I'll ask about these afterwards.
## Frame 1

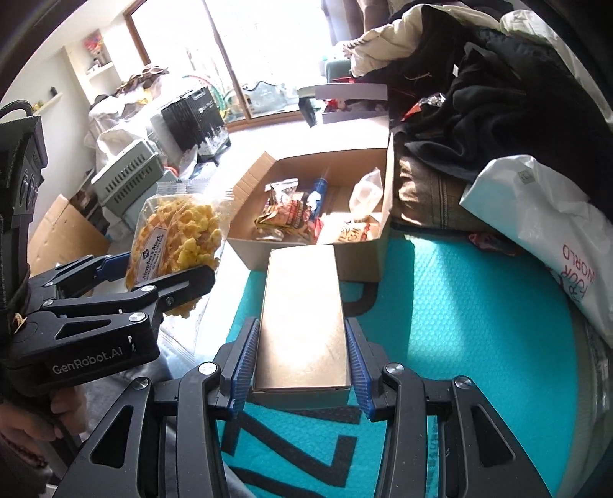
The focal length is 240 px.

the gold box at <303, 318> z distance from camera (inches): 4.7
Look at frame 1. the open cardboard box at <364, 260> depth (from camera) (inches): 11.3
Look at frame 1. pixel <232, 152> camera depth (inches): 68.4
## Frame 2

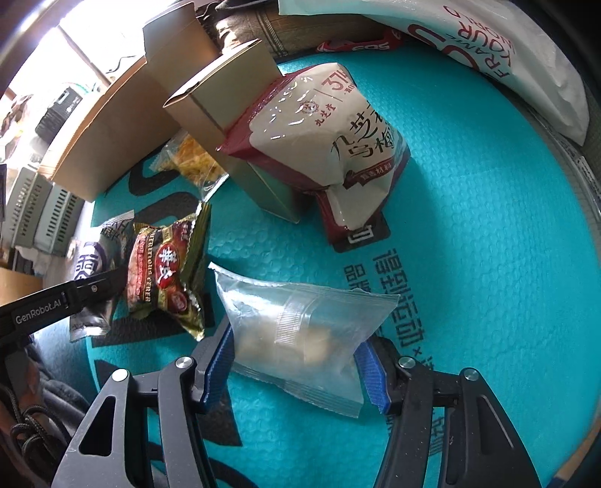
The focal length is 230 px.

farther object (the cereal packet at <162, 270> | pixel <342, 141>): cereal packet at <162, 270>
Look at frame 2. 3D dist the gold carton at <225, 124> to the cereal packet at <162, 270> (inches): 3.4
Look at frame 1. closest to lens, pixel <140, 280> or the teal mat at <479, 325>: pixel <140, 280>
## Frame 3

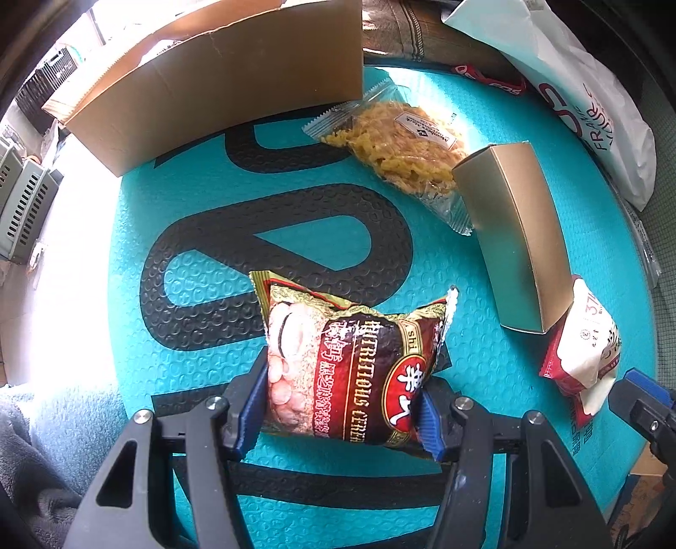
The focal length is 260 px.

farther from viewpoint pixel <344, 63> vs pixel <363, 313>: pixel <344, 63>
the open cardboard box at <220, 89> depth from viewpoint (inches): 4.7
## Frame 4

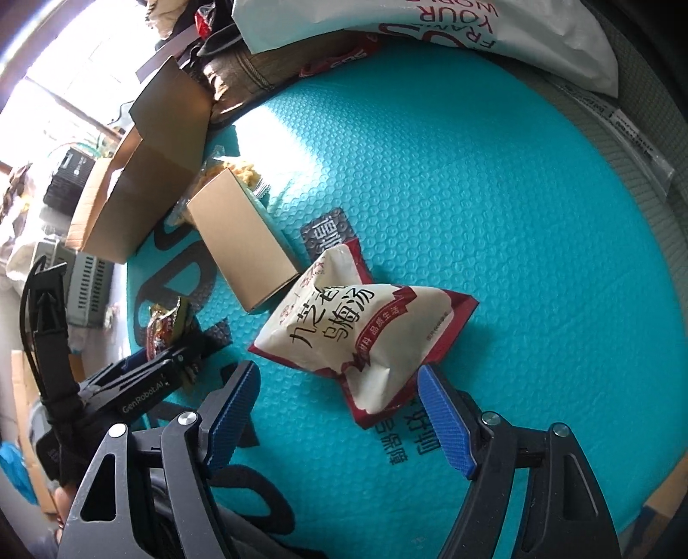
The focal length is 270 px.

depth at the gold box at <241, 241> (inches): 6.3
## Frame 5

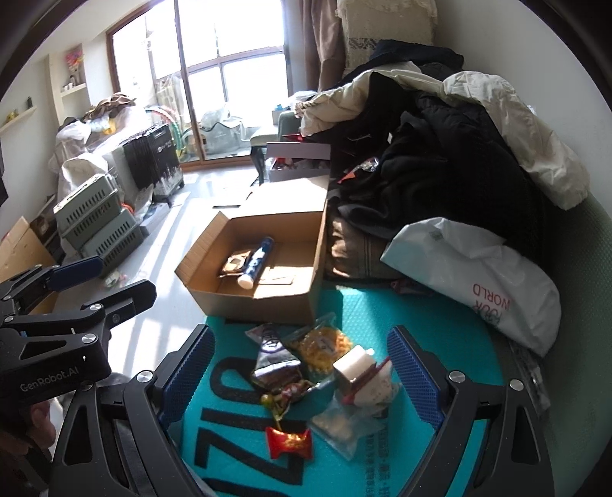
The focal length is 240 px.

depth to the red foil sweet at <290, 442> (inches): 9.9
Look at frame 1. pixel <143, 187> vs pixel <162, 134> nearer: pixel <143, 187>
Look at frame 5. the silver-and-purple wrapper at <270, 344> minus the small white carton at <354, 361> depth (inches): 2.9
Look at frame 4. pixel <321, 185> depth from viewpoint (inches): 8.2
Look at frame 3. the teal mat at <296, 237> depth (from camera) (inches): 5.6
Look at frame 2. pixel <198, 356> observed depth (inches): 3.0
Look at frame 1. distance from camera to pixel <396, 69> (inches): 18.0
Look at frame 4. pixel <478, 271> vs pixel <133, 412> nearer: pixel <133, 412>
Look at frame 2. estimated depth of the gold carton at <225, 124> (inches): 3.0
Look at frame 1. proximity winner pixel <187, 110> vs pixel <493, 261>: pixel <493, 261>
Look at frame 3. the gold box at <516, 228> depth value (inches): 4.0
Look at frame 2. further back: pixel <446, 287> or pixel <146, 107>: pixel <146, 107>
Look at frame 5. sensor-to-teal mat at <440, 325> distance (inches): 15.1
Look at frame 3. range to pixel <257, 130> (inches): 6.3
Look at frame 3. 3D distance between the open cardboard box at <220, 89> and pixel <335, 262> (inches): 5.5
